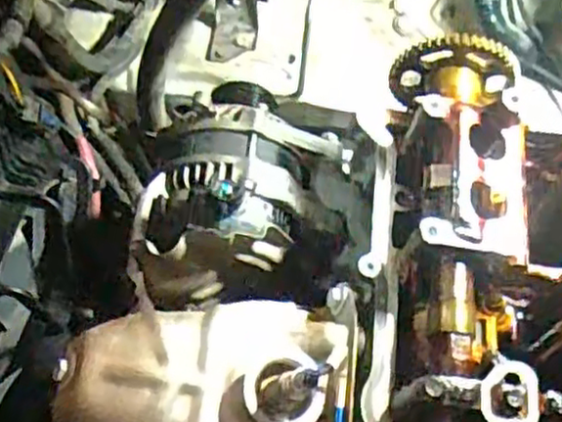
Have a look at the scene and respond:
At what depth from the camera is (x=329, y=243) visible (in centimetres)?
56.0

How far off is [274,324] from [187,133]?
18.7 cm

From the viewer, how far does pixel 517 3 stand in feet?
2.06

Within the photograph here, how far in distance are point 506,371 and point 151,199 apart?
0.982 feet

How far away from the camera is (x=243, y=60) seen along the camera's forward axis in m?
0.72

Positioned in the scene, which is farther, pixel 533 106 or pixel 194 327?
pixel 533 106

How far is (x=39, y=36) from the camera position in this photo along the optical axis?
2.012 feet

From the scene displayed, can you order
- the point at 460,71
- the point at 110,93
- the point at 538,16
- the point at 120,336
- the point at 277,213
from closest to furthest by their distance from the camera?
the point at 120,336, the point at 460,71, the point at 277,213, the point at 538,16, the point at 110,93

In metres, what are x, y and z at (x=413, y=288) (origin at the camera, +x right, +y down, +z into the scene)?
(0.087, 0.050, 0.459)

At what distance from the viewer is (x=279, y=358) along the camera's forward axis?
423 millimetres

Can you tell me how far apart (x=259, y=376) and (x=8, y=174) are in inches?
9.74

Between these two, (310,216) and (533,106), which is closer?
(310,216)

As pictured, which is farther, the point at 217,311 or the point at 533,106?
the point at 533,106

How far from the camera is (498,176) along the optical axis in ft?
1.43

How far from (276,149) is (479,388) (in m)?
0.27

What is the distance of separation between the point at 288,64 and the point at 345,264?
9.45 inches

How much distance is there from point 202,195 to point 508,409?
0.874 feet

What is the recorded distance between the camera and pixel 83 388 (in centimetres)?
40.9

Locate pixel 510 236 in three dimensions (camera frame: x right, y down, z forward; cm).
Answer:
(13.8, 1.5, 42.1)

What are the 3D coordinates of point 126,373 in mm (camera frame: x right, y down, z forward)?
(-87, 92, 408)

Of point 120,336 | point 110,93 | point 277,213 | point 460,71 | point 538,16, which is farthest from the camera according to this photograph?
point 110,93

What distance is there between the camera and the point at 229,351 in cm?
42.9

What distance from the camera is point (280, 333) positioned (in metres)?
0.44
